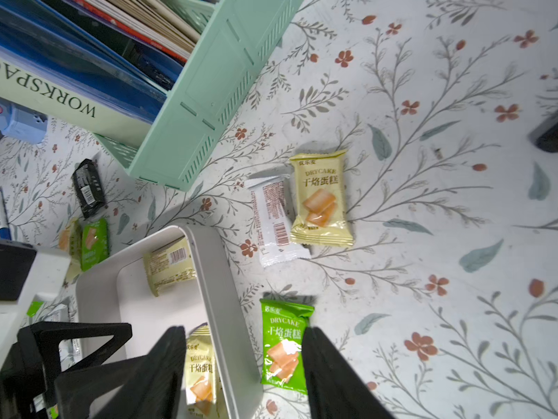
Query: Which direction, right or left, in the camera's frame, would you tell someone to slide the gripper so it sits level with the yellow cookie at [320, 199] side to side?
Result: right
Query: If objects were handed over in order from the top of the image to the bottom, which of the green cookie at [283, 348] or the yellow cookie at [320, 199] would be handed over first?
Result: the yellow cookie
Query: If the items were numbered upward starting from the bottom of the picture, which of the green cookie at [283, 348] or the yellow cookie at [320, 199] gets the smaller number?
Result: the green cookie
